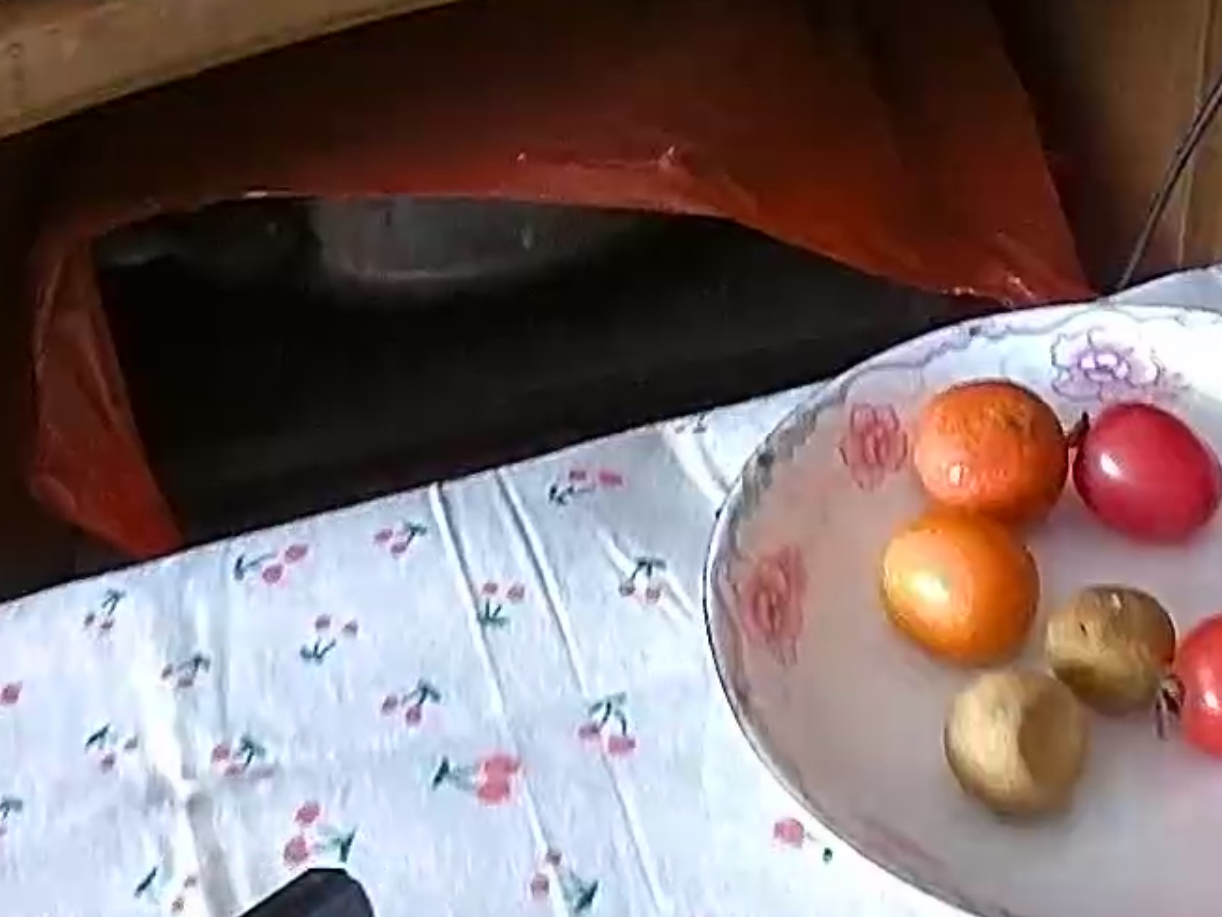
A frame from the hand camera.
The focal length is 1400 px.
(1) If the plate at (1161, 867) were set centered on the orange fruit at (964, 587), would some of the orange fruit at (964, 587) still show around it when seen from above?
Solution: No
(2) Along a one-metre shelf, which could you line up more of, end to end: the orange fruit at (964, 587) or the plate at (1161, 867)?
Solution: The orange fruit
